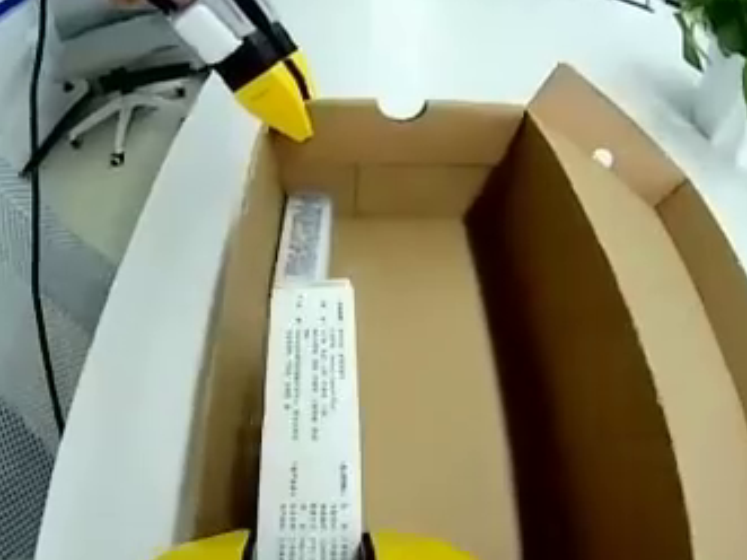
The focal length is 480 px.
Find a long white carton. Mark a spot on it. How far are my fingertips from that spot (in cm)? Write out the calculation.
Where the fingertips would meet: at (348, 519), depth ≈ 12.8 cm
Long white carton: at (308, 470), depth ≈ 12.1 cm
Forward = object depth - fingertip depth = 12.1 - 12.8 = -0.7 cm
Right of the fingertips ≈ -1.2 cm
Down from the fingertips ≈ -1.7 cm
Distance = √(forward² + right² + down²) = √((-0.7)² + (-1.2)² + (-1.7)²) = 2.2 cm
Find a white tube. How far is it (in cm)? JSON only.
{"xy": [308, 238], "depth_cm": 26.2}
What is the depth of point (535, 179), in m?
0.230
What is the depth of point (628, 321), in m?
0.152
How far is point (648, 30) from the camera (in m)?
0.645
